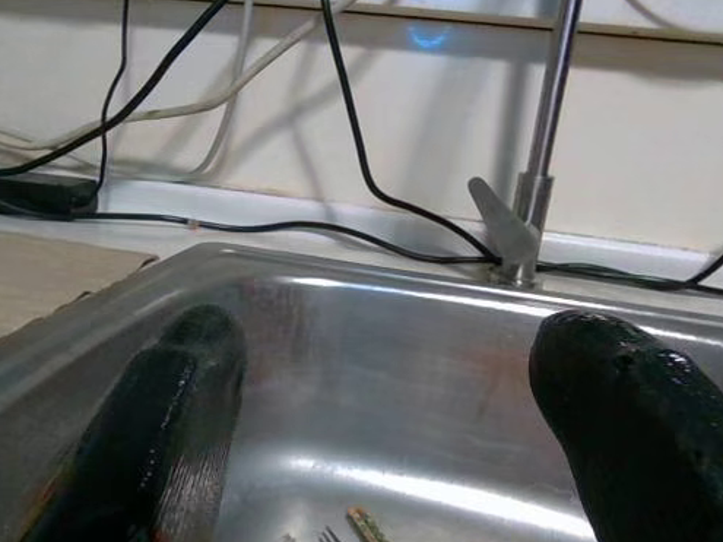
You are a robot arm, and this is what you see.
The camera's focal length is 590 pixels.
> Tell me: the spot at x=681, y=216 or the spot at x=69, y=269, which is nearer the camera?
spot at x=69, y=269
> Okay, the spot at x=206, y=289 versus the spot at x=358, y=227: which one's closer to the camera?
spot at x=206, y=289
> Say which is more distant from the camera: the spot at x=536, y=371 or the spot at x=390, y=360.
spot at x=390, y=360
